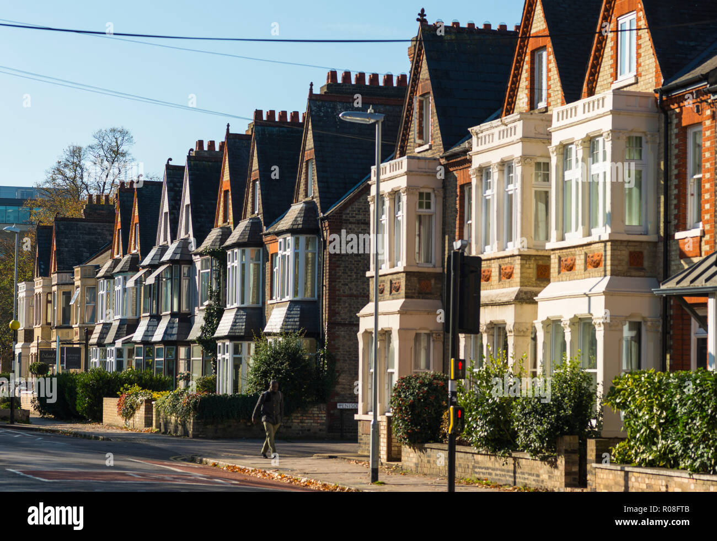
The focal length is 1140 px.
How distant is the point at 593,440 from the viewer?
19.1 meters

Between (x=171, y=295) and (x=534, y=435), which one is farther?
(x=171, y=295)

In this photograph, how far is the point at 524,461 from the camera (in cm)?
2064

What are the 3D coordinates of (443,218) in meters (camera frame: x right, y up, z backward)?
(2.23, 1.35, -29.70)

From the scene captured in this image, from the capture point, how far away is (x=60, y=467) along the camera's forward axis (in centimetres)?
2233

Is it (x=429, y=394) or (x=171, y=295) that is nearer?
(x=429, y=394)

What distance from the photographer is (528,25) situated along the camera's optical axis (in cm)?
2744

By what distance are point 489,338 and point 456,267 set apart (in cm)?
915

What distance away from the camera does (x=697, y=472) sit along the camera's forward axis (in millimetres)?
16359

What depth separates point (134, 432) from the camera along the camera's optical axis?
1572 inches

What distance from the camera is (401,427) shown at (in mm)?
25266

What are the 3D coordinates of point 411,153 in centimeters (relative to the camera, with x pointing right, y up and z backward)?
(150, 330, -3209)

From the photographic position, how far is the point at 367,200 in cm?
3812

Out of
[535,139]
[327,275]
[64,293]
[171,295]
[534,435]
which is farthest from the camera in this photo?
[64,293]

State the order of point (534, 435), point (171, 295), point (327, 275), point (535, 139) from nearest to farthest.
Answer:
point (534, 435)
point (535, 139)
point (327, 275)
point (171, 295)

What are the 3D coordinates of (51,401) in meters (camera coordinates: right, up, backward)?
(-13.81, -5.89, -51.09)

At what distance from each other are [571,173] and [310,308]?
17.1m

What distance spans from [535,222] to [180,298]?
28207mm

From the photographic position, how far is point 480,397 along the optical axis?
22359mm

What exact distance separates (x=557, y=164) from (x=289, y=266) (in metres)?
17.4

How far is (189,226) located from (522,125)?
95.7 feet

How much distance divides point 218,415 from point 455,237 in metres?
11.9
